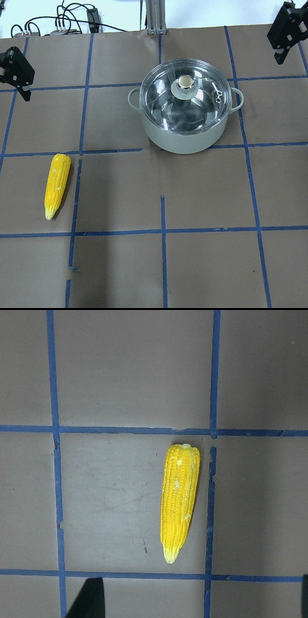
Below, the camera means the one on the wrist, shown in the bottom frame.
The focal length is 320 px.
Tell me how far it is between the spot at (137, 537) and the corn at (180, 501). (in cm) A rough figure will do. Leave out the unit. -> 11
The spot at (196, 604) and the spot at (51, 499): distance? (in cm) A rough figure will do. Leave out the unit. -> 29
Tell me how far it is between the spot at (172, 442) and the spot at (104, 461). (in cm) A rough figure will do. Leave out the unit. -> 11
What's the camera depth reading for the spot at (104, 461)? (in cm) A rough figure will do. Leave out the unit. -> 50
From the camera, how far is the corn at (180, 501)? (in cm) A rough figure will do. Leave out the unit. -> 45
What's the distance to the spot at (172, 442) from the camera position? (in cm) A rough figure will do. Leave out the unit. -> 49
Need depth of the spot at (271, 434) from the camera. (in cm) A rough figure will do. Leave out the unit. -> 47
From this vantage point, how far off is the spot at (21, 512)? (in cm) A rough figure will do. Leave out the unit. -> 52
